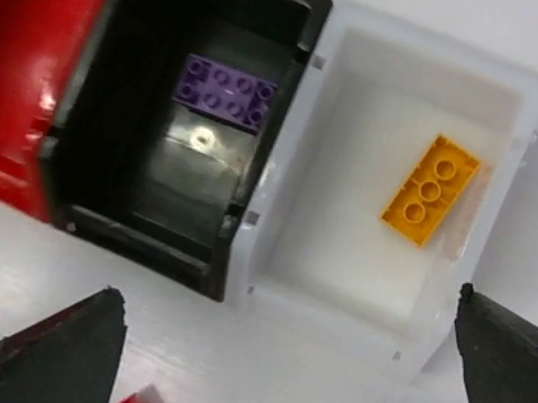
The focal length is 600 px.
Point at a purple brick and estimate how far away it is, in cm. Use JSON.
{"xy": [214, 90], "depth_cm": 37.8}
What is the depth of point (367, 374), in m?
0.38
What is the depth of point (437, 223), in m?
0.36
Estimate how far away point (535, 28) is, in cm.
38.3
